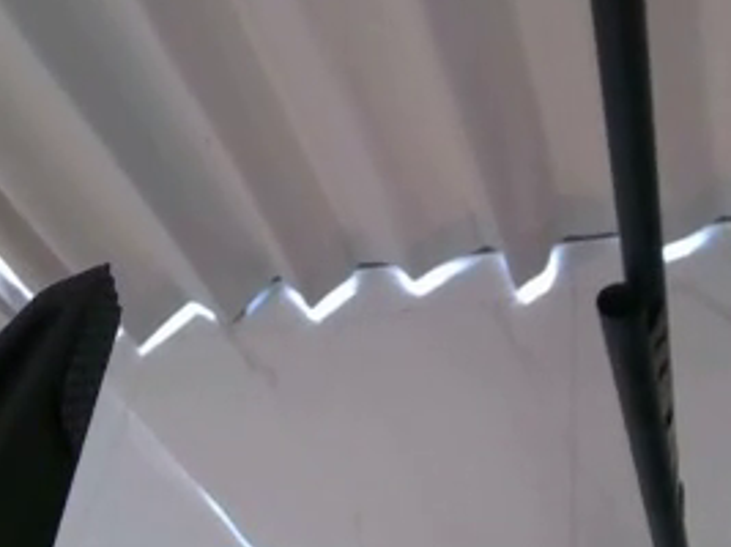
What is the true 3D distance from the point at (250, 176) to the point at (179, 146)? -> Straight-line distance, the point at (250, 176) to the point at (179, 146): 0.4ft.
Measured from the camera, is the point at (179, 146) farther than the point at (683, 36)? -> yes
The point at (250, 176) — depth? -> In this image, the depth of the point at (250, 176) is roughly 4.3ft.
The point at (258, 304) and the point at (245, 485): which of them is farther from the lens? -> Of the point at (258, 304) and the point at (245, 485), the one sitting further away is the point at (258, 304).
Please tell me the depth of the point at (379, 184) as seen from the camera. -> The estimated depth of the point at (379, 184) from the camera is 4.3ft.
